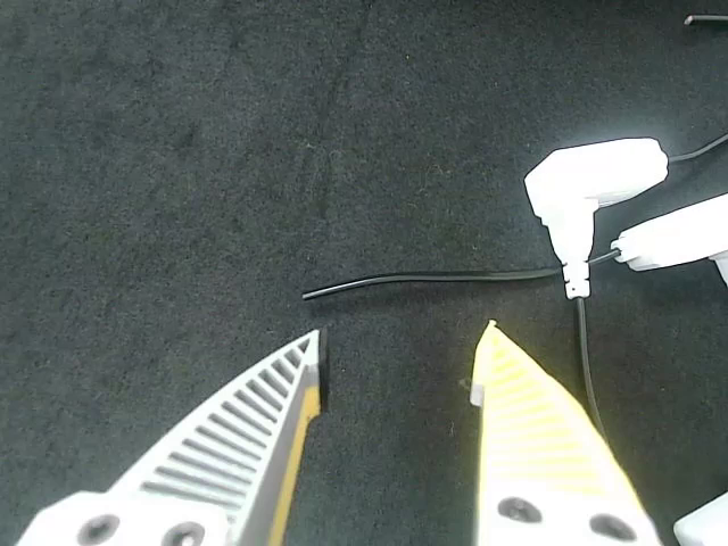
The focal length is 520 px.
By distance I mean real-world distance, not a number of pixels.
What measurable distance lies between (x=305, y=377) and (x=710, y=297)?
0.635 feet

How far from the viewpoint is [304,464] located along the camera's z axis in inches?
7.35

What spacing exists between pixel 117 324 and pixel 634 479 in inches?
7.99

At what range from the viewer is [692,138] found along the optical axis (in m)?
0.24

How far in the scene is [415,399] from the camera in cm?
19.6

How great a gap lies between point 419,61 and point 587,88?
0.08 m

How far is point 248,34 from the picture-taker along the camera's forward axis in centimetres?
23.7

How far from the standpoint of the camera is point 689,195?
0.761ft

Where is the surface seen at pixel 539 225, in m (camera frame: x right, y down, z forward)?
(0.080, -0.017, 0.221)

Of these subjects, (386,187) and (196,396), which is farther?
(386,187)

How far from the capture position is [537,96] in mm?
240

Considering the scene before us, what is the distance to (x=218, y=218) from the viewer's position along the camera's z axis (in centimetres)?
21.1

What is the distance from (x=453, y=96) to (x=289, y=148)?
0.08 meters

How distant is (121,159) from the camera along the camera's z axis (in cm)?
21.5

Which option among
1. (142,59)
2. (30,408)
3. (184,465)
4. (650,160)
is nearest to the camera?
(184,465)

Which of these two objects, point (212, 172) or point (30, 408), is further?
point (212, 172)

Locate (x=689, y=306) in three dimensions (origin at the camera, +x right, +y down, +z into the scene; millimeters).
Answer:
(141, 17, 217)

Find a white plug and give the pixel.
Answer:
(592,183)
